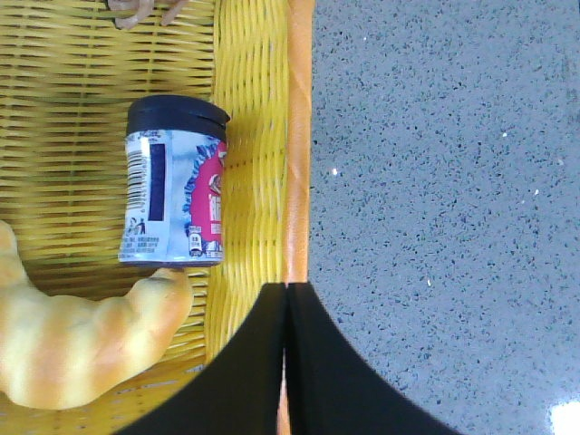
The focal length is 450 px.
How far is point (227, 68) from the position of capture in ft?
0.820

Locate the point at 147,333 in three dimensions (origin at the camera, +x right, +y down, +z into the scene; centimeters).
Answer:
(-6.4, 5.8, 20.6)

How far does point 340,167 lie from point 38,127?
0.557ft

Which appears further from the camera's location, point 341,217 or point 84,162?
point 341,217

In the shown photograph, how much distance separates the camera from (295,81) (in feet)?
0.689

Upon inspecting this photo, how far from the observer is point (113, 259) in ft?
0.770

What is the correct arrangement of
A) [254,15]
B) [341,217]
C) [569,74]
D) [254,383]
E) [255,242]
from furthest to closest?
[569,74], [341,217], [254,15], [255,242], [254,383]

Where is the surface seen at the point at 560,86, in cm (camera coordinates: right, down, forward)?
(19.4, -8.6, 32.0)

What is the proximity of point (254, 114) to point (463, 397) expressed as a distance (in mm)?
219

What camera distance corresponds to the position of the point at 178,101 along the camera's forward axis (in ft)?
0.687

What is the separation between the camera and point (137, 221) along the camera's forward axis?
0.669 ft

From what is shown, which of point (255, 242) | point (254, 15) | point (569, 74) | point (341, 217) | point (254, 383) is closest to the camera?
point (254, 383)

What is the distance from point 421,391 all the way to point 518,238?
0.120 meters

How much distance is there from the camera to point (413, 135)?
11.51 inches

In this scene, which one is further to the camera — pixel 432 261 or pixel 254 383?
pixel 432 261

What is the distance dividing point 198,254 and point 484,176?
20.3 centimetres

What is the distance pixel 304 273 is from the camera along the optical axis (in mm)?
200

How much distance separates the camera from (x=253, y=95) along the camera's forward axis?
0.229 meters

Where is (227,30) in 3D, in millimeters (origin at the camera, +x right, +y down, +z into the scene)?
(-33, -99, 252)

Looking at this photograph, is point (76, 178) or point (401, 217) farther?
point (401, 217)

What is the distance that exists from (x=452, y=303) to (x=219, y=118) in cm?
18.8

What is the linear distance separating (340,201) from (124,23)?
158mm

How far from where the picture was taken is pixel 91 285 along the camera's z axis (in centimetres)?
23.1
